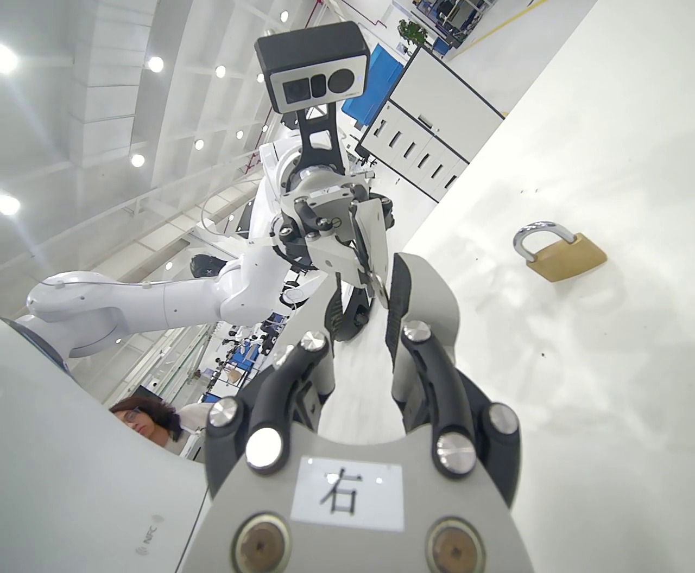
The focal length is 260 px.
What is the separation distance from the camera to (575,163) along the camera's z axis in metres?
0.26

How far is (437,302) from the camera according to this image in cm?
9.3

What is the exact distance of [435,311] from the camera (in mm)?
92

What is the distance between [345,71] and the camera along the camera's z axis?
162mm

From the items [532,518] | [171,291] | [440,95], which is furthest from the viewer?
[440,95]

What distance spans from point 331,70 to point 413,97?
1.88 metres

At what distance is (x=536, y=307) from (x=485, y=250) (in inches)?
4.54

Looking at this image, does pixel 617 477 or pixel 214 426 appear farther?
pixel 617 477

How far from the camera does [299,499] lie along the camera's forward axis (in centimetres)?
4.9

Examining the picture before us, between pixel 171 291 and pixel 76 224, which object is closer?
pixel 171 291

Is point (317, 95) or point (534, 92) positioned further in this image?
point (534, 92)

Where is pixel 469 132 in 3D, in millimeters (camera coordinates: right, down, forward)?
(792, -957, 1781)

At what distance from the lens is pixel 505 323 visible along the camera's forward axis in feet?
0.80

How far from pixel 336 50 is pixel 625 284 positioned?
0.791 ft

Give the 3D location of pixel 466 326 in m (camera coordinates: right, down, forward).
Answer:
(0.124, 0.062, 0.288)

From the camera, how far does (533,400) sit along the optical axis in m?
0.18

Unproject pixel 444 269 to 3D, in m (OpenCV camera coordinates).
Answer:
(0.135, -0.003, 0.388)

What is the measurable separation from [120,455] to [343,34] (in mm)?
482

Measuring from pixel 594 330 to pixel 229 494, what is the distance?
22.6 centimetres

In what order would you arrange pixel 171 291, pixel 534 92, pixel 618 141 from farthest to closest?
pixel 171 291, pixel 534 92, pixel 618 141

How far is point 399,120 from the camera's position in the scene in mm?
1746

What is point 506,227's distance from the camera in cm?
30.6

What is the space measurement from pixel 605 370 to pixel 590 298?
0.176ft
